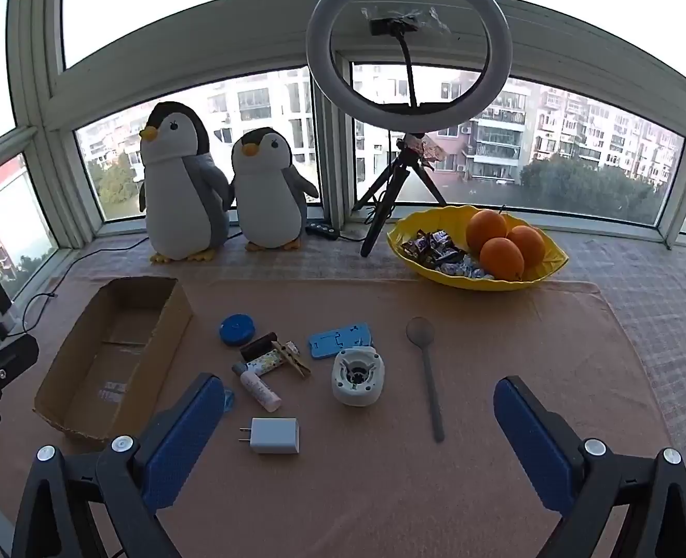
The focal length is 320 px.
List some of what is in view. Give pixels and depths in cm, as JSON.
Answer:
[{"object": "white charger plug", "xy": [274, 435], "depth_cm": 28.7}, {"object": "long grey spoon", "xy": [429, 380], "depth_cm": 34.8}, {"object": "dark cylinder", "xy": [258, 346], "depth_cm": 39.0}, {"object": "glossy yellow bowl", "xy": [543, 276], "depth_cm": 44.8}, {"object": "white rounded gadget", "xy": [358, 376], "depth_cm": 33.1}, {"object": "round blue lid", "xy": [237, 329], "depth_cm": 41.3}]

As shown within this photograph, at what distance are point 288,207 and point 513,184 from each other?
17.94 inches

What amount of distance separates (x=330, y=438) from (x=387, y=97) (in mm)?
530

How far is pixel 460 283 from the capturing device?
42.0cm

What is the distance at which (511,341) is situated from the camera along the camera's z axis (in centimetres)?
38.0

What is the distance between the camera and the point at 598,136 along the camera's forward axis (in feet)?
1.572

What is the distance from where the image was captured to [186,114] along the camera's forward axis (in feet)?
1.524

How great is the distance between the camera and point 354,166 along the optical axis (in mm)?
586

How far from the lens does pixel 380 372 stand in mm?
313

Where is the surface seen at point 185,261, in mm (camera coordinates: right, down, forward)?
(-308, -36, 574)

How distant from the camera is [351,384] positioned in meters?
0.310

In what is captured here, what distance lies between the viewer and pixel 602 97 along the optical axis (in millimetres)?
402

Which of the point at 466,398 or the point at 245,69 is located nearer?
the point at 466,398

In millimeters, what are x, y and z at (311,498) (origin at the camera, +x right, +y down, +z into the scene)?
(-32, 208, 254)

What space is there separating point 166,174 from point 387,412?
1.674ft

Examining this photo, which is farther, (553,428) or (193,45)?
(193,45)

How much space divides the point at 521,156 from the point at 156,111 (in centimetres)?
70.2

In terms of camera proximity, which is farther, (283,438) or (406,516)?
(283,438)
